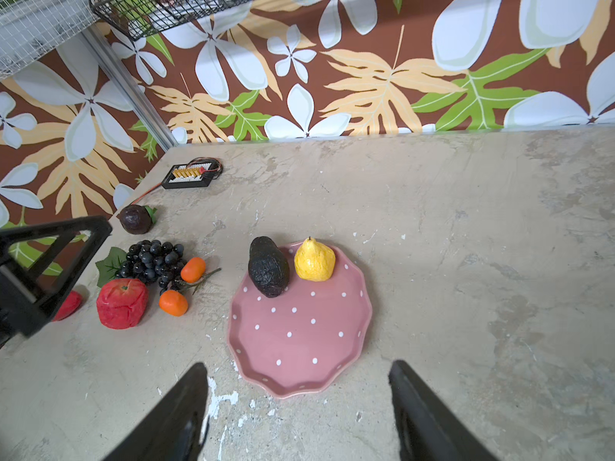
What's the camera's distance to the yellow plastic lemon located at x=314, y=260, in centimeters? 34.0 cm, roughly.
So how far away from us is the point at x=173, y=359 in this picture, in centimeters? The depth is 37.2 cm.
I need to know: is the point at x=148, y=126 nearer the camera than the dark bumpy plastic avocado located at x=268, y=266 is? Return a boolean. false
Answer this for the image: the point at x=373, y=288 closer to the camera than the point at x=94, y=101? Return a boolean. true
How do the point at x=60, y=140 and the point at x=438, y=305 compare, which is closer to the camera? The point at x=438, y=305.
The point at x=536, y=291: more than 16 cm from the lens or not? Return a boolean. true
